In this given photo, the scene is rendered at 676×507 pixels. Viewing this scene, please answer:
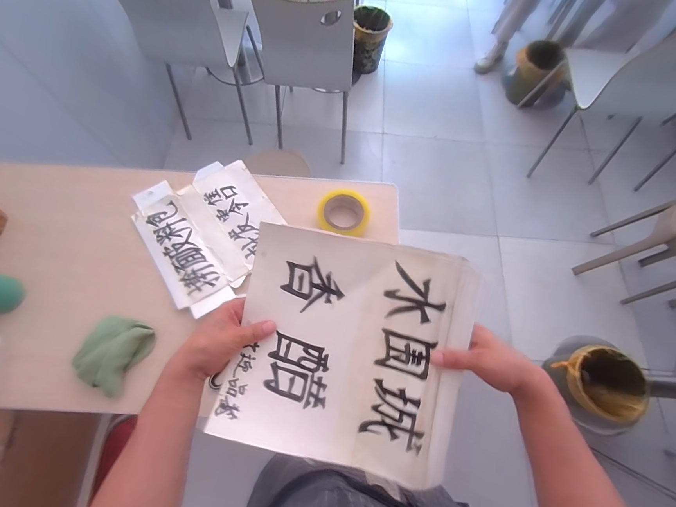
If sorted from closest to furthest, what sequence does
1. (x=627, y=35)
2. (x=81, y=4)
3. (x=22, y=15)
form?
1. (x=22, y=15)
2. (x=81, y=4)
3. (x=627, y=35)

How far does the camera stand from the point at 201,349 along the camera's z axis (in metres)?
0.366

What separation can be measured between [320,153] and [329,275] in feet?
4.520

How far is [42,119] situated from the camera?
4.096 feet

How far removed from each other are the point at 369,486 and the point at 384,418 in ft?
0.298

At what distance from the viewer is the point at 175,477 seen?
33.6 cm

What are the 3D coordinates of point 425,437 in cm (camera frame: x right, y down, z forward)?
(10.5, 22.2, 36.7)

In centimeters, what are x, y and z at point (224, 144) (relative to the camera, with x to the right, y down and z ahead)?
(-63.3, -60.5, 169.9)

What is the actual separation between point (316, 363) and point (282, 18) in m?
1.105

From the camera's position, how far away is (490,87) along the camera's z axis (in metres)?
1.881

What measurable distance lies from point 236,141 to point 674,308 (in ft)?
7.519

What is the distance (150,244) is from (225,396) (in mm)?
460

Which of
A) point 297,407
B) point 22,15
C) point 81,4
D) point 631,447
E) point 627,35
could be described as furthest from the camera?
point 627,35

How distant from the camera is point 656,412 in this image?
1306 millimetres

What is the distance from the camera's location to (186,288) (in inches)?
26.32

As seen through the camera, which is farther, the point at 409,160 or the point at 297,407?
the point at 409,160

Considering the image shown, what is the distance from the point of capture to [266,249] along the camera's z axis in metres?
0.413

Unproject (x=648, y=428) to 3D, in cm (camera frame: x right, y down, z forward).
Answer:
(133.3, 75.2, 130.8)

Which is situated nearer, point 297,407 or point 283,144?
point 297,407

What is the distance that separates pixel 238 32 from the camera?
134.4cm

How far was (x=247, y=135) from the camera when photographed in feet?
5.514

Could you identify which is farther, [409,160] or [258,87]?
[258,87]

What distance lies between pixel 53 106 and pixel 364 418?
1.673 m
